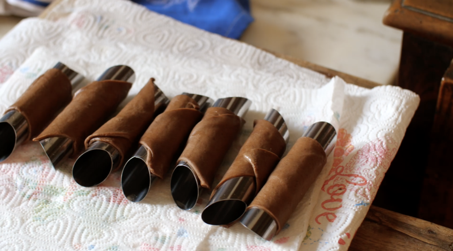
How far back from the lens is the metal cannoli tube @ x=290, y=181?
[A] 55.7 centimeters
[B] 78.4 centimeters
A
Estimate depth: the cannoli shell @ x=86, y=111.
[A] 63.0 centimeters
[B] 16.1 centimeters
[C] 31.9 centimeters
A
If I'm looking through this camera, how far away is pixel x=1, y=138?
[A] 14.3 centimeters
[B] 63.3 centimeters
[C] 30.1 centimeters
B
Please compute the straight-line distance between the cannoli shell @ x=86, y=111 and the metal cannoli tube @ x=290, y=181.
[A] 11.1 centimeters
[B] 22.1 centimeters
B
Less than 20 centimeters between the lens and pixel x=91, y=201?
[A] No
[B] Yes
A
